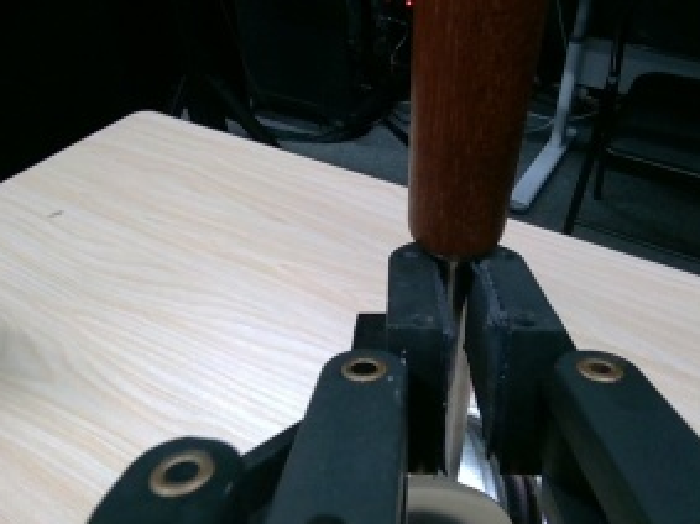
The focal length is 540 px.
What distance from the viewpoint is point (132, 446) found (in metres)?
0.40

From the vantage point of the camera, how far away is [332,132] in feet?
6.57

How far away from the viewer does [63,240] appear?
586mm

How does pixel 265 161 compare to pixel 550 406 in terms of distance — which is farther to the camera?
pixel 265 161

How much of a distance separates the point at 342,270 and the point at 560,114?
152.3 centimetres

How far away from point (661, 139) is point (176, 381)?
101.9 centimetres

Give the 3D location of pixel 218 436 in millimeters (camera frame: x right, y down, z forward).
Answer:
(-93, 126, 402)

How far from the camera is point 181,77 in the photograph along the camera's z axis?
5.557ft

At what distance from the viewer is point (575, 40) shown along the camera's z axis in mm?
1595

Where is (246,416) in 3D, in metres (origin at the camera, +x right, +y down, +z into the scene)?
(-0.076, 0.115, 0.413)

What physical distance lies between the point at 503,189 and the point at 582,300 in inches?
16.55

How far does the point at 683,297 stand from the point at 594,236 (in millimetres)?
1098

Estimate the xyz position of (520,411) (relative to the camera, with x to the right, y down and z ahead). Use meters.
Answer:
(0.025, 0.022, 0.076)

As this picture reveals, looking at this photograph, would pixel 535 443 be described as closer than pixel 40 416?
Yes

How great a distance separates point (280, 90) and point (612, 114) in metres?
1.18

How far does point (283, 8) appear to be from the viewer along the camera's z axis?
168.3cm

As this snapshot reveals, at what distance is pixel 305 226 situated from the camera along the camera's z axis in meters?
0.57

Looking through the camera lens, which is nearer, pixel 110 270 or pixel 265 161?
pixel 110 270

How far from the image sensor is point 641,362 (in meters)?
0.41

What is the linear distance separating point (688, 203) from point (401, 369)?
1.80m

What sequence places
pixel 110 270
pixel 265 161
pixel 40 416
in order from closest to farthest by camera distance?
pixel 40 416, pixel 110 270, pixel 265 161

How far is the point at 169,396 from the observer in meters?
0.43

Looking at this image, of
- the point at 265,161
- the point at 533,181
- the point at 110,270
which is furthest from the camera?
the point at 533,181
